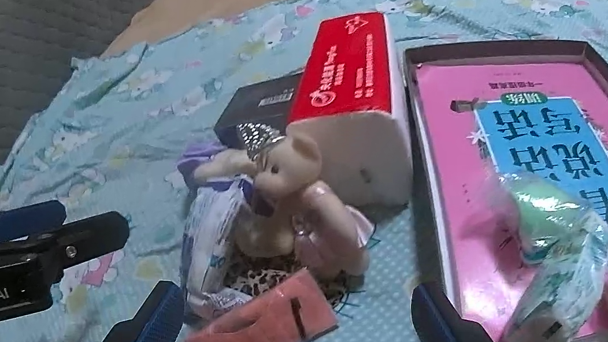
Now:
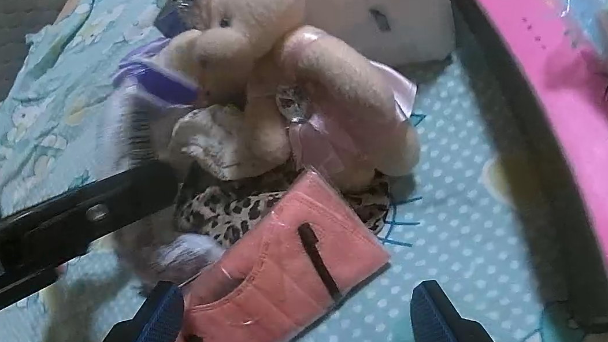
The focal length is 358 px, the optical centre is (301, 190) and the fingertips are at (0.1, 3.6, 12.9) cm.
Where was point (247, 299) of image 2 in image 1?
[253, 334]
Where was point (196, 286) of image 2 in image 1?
[221, 321]
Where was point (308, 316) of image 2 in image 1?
out of view
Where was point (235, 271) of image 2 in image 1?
[249, 316]
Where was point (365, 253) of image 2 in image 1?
[325, 318]
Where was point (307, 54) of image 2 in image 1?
[316, 201]
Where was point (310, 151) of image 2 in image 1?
[305, 252]
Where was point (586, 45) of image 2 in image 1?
[500, 209]
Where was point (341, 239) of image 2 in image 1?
[313, 308]
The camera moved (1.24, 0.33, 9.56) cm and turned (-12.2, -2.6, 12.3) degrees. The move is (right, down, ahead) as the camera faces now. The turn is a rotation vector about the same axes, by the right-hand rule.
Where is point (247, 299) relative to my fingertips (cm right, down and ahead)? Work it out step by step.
Match in image 1: (253, 334)
Lens distortion: too large to triangulate
Depth by eye ≈ 11.7 cm
Right of the camera = (x − centre x) × depth ÷ focal length = (247 − 301) × 11.7 ÷ 358 = -1.8 cm
Down from the camera = (y − centre y) × depth ÷ focal length = (299 − 190) × 11.7 ÷ 358 = 3.6 cm
Offset = (right, down, depth) − fingertips = (-1.8, 3.6, 11.7) − (0.1, 3.6, 12.9) = (-1.9, 0.0, -1.2) cm
Would the fingertips close on that exact spot? yes
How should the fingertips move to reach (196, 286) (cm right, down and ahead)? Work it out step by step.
Match in image 1: (221, 321)
Lens distortion: small
With the camera's turn undone = (221, 321) rotated by (12.2, 2.6, -12.3) degrees = (262, 251)
Shift in x = 262 − 196 = 66 px
Pixels from centre = 262 − 301 = -39 px
Depth = (focal length × move right − pixels from centre × move ahead) ÷ shift = (358 × 1.24 − (-39) × 9.56) ÷ 66 = (443.92 − (-372.84)) ÷ 66 = 816.76 ÷ 66 = 12.4 cm
Right of the camera ≈ -3.9 cm
Down from the camera ≈ 3.5 cm
Offset = (right, down, depth) − fingertips = (-3.9, 3.5, 12.4) − (0.1, 3.6, 12.9) = (-4.0, -0.1, -0.5) cm
Would the fingertips close on that exact spot? maybe
